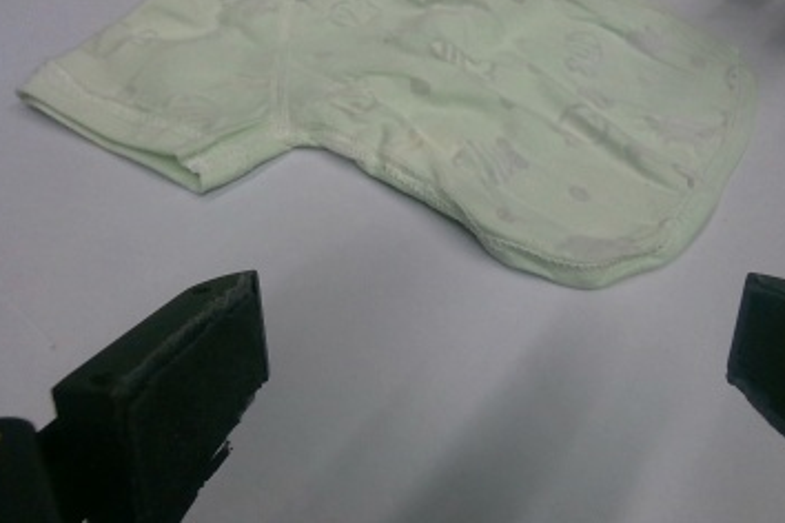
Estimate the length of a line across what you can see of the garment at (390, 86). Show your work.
Real span ≈ 26.8 cm
Edges: (125, 20), (730, 171)
Span in pixels = √((730 - 125)² + (171 - 20)²) = 624 px
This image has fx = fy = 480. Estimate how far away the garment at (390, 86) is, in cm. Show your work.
Depth = focal length · real span / span in pixels = 480 · 26.8 / 624 = 20.6 cm
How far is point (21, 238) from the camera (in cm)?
15.0
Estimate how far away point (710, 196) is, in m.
0.20
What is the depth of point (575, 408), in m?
0.14
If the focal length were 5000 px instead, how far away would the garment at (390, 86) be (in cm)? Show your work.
Depth = focal length · real span / span in pixels = 5000 · 26.8 / 624 = 214.7 cm
